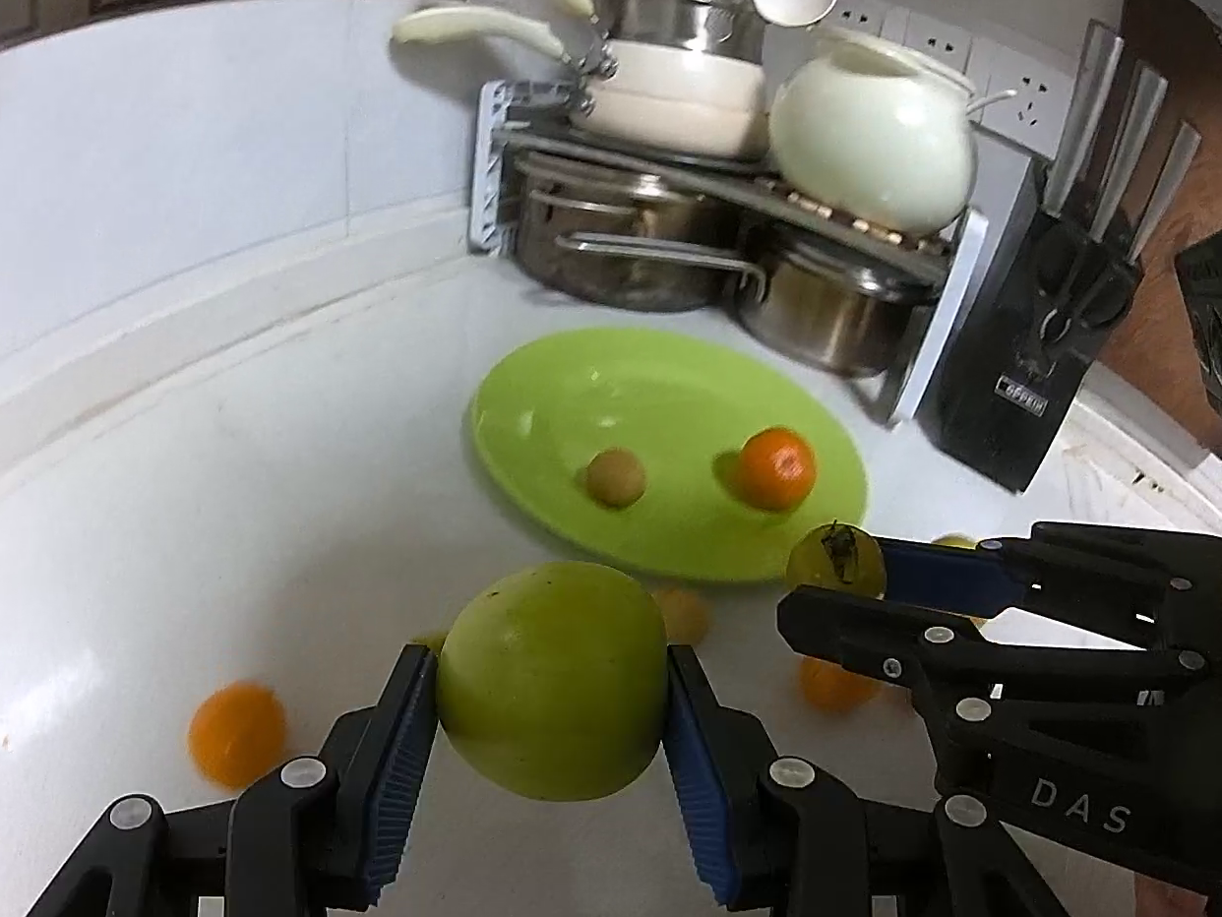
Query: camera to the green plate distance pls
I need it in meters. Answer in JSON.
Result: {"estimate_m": 0.354}
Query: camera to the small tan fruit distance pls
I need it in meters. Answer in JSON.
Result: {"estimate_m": 0.275}
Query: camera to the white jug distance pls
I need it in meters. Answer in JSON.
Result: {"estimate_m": 0.281}
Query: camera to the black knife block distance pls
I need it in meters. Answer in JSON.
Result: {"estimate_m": 0.302}
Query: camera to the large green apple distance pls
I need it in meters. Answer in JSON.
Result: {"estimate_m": 0.099}
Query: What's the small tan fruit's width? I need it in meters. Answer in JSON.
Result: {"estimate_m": 0.030}
